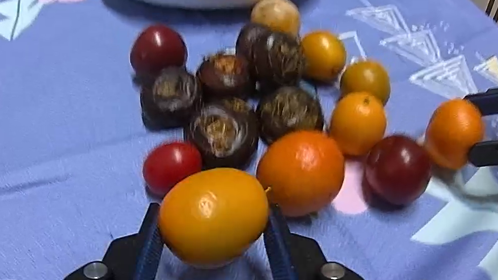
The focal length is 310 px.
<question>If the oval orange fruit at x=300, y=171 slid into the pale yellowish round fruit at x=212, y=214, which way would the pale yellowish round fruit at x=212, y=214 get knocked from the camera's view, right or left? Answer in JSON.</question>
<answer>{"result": "left"}</answer>
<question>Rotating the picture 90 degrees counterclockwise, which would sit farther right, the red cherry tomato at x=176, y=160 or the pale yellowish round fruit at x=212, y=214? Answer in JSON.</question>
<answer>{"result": "the pale yellowish round fruit"}</answer>
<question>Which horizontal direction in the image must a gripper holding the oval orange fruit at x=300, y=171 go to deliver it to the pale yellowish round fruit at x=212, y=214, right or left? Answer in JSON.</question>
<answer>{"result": "left"}</answer>
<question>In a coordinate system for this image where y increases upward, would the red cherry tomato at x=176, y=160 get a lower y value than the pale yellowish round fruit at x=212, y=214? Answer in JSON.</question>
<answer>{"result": "no"}</answer>
